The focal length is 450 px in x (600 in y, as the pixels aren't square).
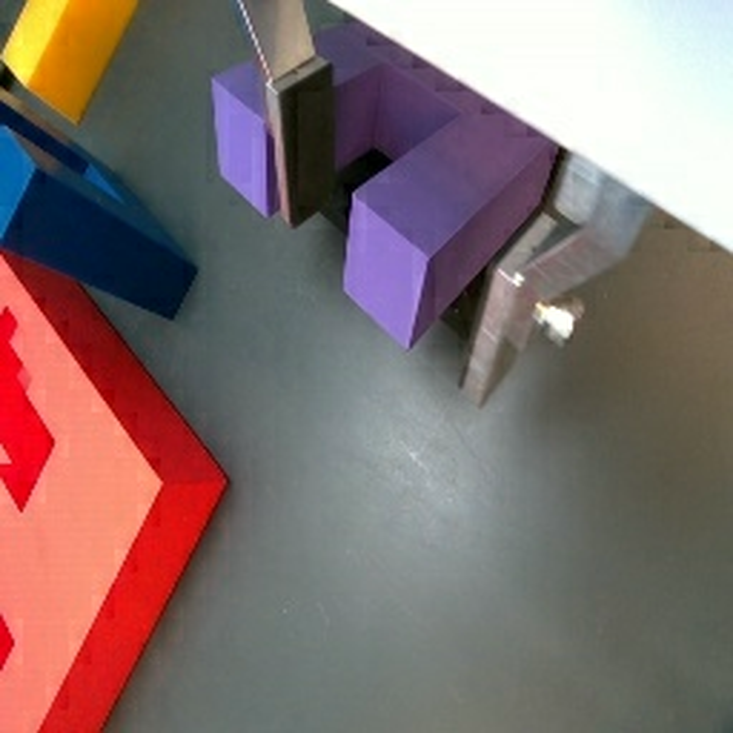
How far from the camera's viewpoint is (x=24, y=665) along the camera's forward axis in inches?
8.37

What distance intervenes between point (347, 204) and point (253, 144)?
48 mm

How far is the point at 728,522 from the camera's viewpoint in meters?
0.173

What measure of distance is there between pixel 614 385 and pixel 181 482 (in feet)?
0.647

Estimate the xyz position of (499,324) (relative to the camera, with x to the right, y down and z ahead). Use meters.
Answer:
(0.036, -0.009, 0.114)

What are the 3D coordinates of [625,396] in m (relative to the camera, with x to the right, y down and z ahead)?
(0.114, 0.009, 0.190)

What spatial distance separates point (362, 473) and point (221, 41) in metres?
0.228

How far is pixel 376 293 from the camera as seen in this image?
149 millimetres

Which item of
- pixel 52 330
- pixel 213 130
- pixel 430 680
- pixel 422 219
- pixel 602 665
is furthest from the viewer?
pixel 213 130

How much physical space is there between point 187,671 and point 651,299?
0.269m

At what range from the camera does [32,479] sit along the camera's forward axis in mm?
249

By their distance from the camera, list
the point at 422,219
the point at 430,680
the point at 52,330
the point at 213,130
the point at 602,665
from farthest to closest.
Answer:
the point at 213,130 → the point at 52,330 → the point at 430,680 → the point at 602,665 → the point at 422,219

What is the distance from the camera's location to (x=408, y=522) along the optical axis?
0.214 meters

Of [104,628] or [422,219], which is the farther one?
[104,628]

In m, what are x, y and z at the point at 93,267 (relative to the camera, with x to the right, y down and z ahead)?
(-0.130, -0.038, 0.219)

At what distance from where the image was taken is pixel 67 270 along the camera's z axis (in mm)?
210

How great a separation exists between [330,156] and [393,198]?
42mm

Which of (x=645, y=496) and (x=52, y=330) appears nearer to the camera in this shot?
(x=645, y=496)

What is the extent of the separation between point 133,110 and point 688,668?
385 millimetres

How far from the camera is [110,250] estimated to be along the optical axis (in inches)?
8.73

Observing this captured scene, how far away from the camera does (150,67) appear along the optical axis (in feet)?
1.010

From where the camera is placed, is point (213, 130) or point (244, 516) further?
point (213, 130)

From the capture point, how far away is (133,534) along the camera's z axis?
20.0 cm
